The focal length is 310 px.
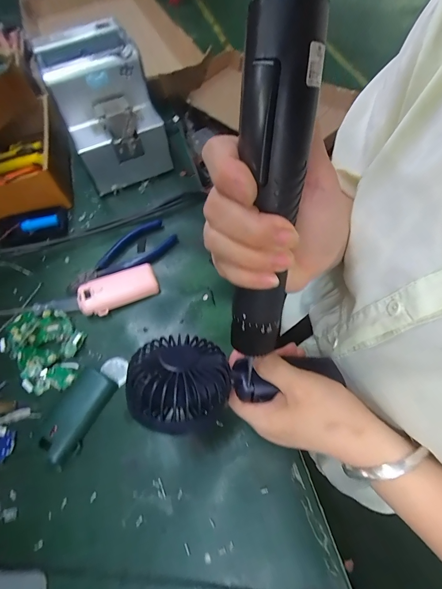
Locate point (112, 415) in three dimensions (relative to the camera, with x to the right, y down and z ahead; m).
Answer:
(-0.111, 0.124, 0.323)

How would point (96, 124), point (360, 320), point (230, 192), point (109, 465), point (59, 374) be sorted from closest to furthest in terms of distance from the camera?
point (230, 192) → point (360, 320) → point (109, 465) → point (59, 374) → point (96, 124)

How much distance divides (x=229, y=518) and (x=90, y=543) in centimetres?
12.3

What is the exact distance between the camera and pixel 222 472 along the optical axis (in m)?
0.30

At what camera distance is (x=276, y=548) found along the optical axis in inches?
10.47

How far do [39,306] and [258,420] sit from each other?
295 millimetres

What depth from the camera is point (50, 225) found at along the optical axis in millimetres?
441

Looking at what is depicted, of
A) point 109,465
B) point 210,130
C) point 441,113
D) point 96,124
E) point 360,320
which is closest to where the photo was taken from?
point 441,113

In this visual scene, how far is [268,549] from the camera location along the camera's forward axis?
0.27m

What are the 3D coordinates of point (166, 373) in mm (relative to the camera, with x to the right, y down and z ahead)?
(-42, 61, 244)

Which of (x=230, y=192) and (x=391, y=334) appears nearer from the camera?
(x=230, y=192)

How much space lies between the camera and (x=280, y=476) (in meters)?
0.29

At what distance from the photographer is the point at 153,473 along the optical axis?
0.30m

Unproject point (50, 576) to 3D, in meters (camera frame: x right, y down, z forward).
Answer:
(-0.143, 0.237, 0.264)

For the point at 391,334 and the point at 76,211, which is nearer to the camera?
the point at 391,334

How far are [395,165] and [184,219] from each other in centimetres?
28.2

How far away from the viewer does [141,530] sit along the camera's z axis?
276 mm

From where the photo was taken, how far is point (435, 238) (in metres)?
0.22

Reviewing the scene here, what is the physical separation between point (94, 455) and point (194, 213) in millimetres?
321

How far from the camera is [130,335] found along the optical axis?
0.37m

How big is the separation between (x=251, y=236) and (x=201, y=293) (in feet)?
0.73

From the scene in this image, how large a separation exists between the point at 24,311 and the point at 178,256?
7.86 inches
